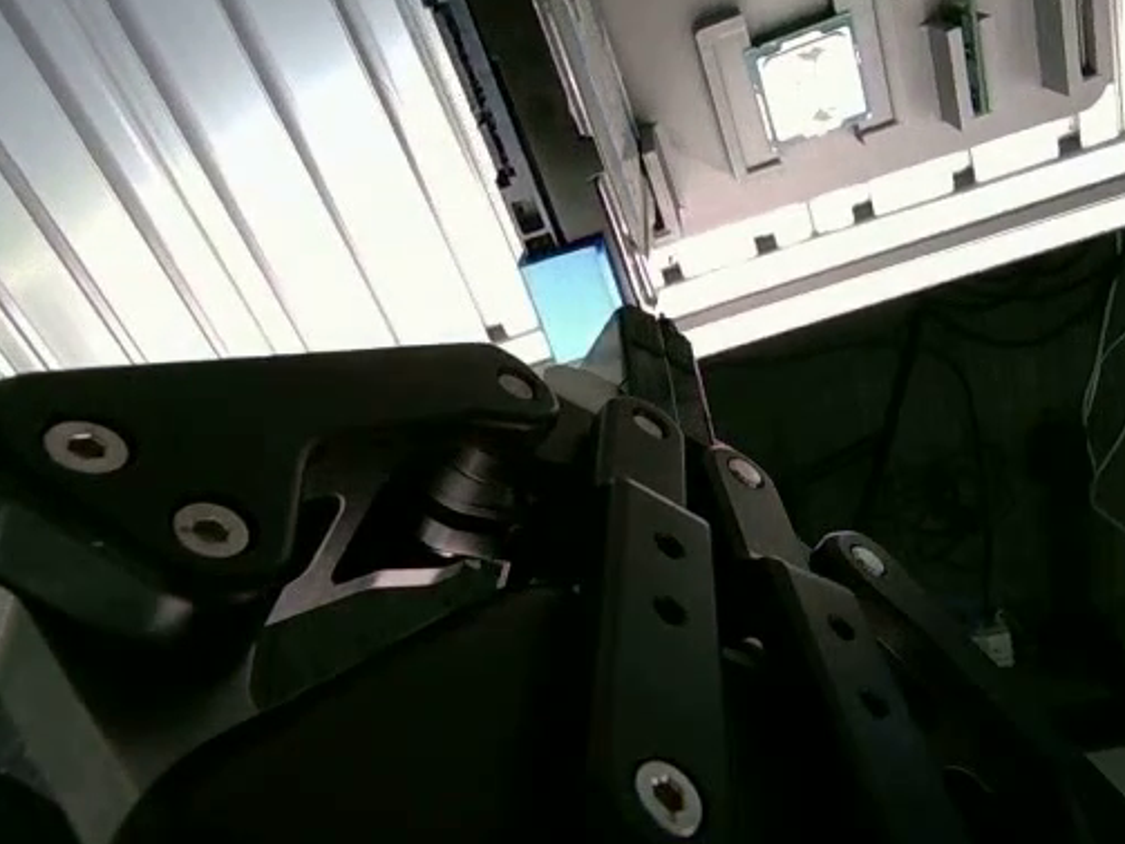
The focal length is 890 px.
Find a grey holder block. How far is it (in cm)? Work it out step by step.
Location: (723, 41)
Edge pixels: (718, 20), (753, 173)
Apparent span = √((753 - 718)² + (173 - 20)²) = 157 px
Actual span ≈ 5.5 cm
Depth = focal length × actual span / apparent span = 890 × 5.5 / 157 = 31.2 cm
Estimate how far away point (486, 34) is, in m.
0.18
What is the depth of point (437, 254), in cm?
36.9
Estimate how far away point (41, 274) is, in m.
0.38
